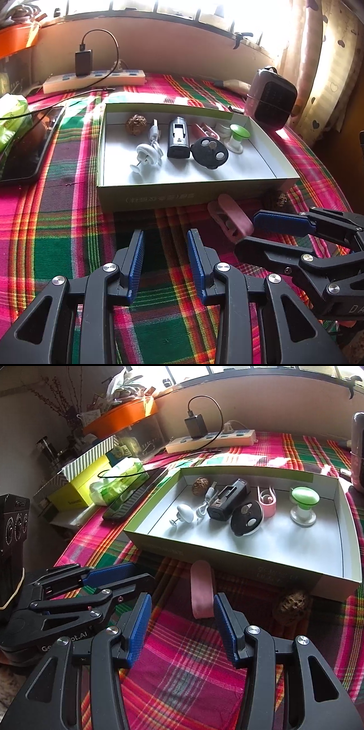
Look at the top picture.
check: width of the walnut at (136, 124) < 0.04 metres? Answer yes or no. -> yes
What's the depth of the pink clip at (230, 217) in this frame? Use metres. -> 0.139 metres
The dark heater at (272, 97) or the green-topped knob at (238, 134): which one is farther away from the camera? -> the dark heater
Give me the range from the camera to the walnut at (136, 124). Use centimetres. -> 20.2 centimetres
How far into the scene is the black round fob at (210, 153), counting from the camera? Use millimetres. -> 197 millimetres
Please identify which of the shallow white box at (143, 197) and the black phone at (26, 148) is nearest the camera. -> the shallow white box
